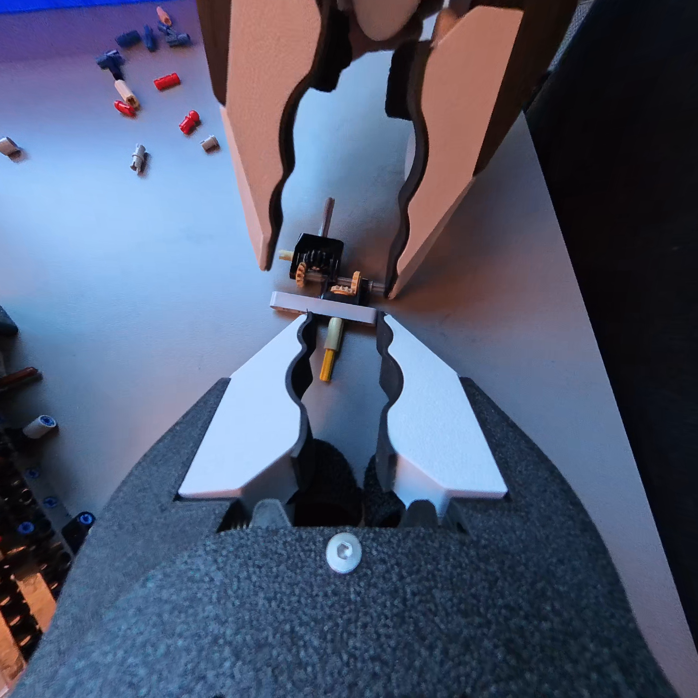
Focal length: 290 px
Point (284, 574) appears at a camera distance of 47 mm.
The offset in depth of point (207, 99) relative to point (451, 8) is 100 mm.
From point (114, 317) to point (111, 391) it is 38 mm.
From the lens, point (179, 91) is about 191 mm away.
Looking through the camera, point (303, 267) is about 149 mm away.
